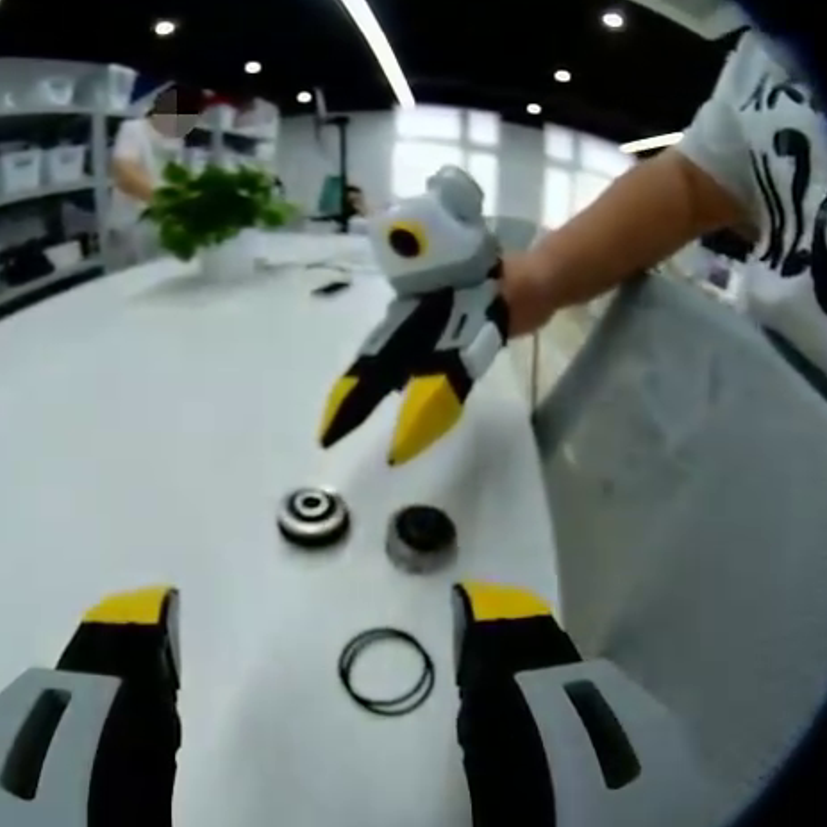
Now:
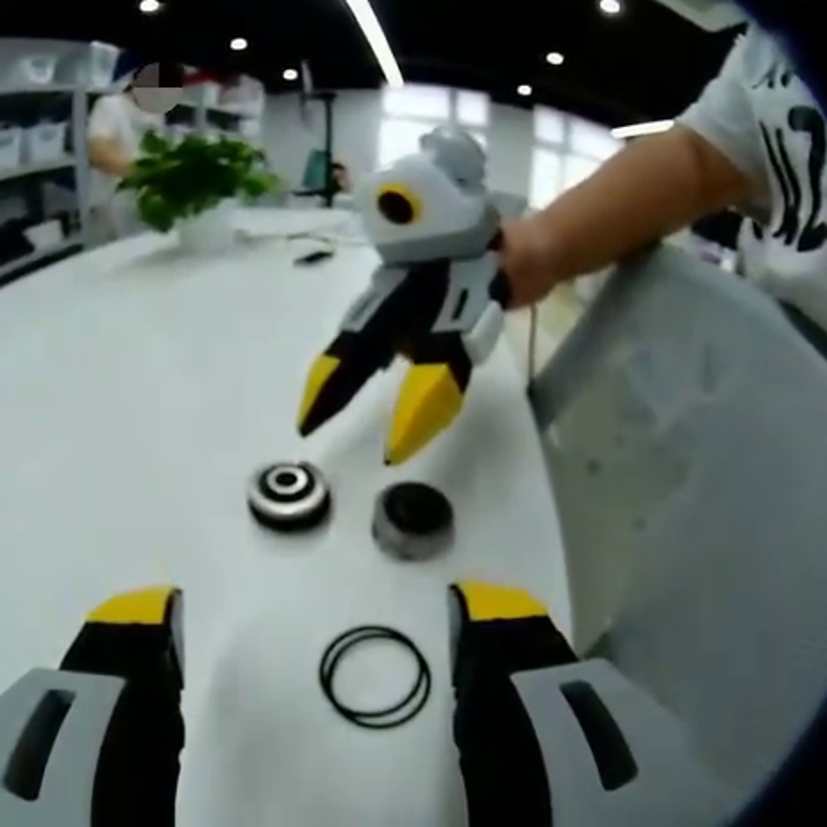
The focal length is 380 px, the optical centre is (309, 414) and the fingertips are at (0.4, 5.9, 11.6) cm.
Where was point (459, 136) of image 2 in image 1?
[461, 176]
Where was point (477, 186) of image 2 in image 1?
[477, 221]
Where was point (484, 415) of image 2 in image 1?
[490, 440]
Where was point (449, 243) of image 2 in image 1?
[452, 273]
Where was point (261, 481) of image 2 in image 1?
[289, 504]
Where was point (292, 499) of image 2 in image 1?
[315, 520]
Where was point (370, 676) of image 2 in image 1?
[382, 671]
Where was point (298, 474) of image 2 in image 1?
[322, 498]
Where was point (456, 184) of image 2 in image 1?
[458, 221]
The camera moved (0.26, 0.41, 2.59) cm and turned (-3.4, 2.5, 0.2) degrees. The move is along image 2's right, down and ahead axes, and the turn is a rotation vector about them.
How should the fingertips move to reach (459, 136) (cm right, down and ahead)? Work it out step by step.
Same point in image 1: (461, 176)
Lens distortion: too large to triangulate
Estimated depth ≈ 16.0 cm
Right of the camera ≈ 8.5 cm
Down from the camera ≈ -15.7 cm
From the fingertips = (right, down, depth) - fingertips = (8.5, -15.7, 16.0) - (0.4, 5.9, 11.6) = (8.1, -21.6, 4.4) cm
If I closed now, would that point be between the fingertips? no
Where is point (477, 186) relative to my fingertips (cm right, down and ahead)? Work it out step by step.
Same point in image 1: (477, 221)
Lens distortion: too large to triangulate
Estimated depth ≈ 17.6 cm
Right of the camera ≈ 9.7 cm
Down from the camera ≈ -13.2 cm
From the fingertips = (right, down, depth) - fingertips = (9.7, -13.2, 17.6) - (0.4, 5.9, 11.6) = (9.3, -19.1, 6.0) cm
If I closed now, would that point be between the fingertips? no
